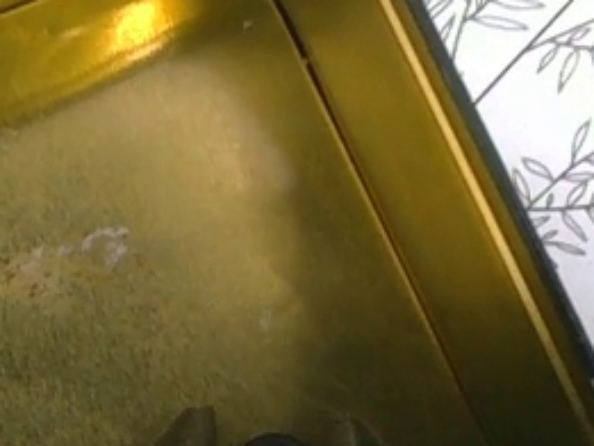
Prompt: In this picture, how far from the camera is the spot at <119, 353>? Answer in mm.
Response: 151

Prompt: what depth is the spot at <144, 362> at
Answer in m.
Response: 0.151

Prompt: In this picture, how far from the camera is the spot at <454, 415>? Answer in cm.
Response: 15.6

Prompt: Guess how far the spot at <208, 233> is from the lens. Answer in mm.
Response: 157

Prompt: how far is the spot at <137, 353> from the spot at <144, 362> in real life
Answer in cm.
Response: 0.2

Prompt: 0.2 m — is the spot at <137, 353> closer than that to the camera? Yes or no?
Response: Yes.

